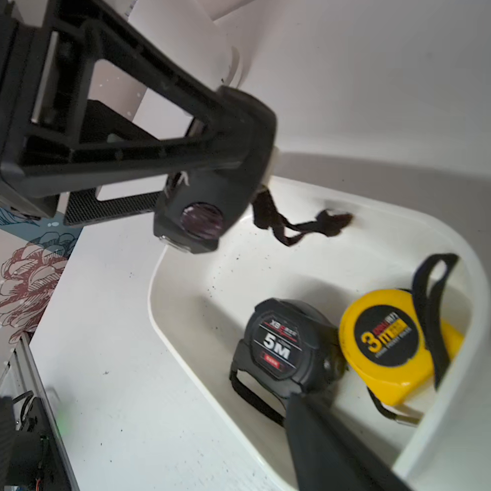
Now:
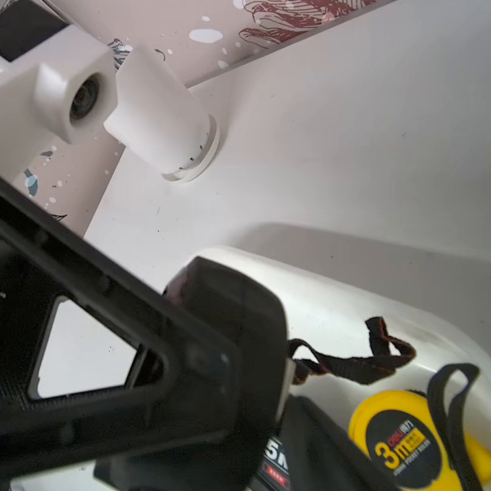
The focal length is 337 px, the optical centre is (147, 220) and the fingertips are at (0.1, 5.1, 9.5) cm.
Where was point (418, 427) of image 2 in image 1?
[402, 318]
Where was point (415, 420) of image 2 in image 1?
[399, 312]
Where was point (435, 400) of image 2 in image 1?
[418, 292]
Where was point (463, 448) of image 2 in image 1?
[439, 332]
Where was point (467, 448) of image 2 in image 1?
[442, 332]
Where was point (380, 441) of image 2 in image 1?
[366, 331]
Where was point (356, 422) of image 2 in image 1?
[347, 318]
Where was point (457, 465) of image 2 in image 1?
[431, 345]
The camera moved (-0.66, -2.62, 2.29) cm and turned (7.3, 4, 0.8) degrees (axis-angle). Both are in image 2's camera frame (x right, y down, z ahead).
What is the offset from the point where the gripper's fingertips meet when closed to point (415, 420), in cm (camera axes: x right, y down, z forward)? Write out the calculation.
Match in image 1: (399, 312)
Lens distortion: small, but non-square pixels can throw off triangulation
Depth: about 18.7 cm
Right of the camera: about 14.9 cm
Down from the camera: about 10.4 cm
From the fingertips = (right, down, depth) - fingertips = (14.9, 10.4, 18.7) - (0.1, 5.1, 9.5) = (14.8, 5.3, 9.2) cm
If I closed now, would that point be between the fingertips? no
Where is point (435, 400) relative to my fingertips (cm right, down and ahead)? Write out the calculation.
Match in image 1: (418, 292)
Lens distortion: small, but non-square pixels can throw off triangulation
Depth: about 17.5 cm
Right of the camera: about 15.0 cm
Down from the camera: about 8.8 cm
From the fingertips = (right, down, depth) - fingertips = (15.0, 8.8, 17.5) - (0.1, 5.1, 9.5) = (14.9, 3.7, 8.0) cm
If I closed now, would that point be between the fingertips? no
